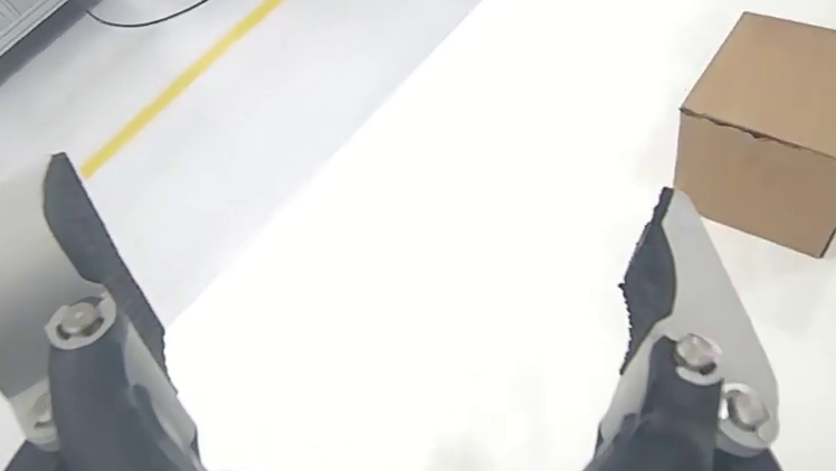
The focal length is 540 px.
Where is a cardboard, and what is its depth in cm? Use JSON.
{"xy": [788, 119], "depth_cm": 24.3}
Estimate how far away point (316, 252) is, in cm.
37.9
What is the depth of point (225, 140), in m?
1.635
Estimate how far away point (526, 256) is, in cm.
32.6
